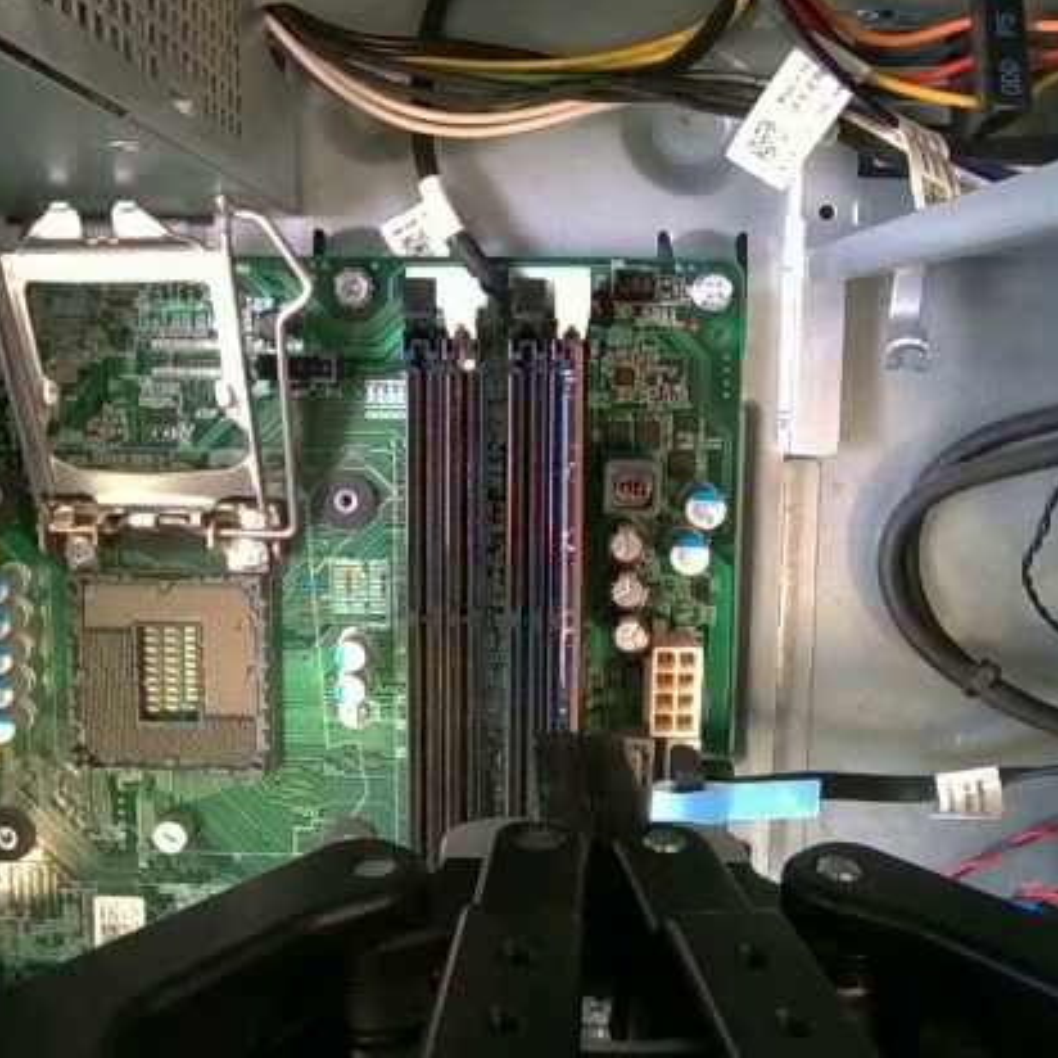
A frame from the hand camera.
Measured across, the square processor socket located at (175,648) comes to 0.039 metres.
